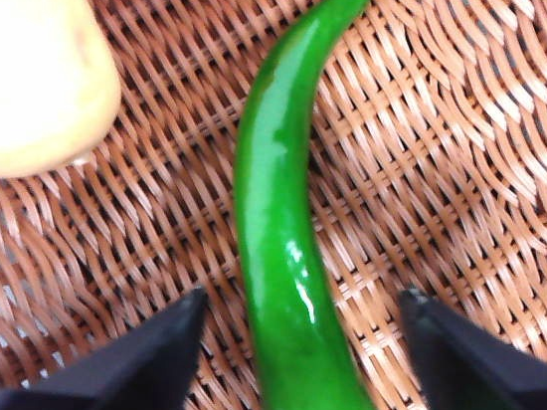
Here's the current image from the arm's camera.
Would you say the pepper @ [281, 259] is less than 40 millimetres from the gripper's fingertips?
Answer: yes
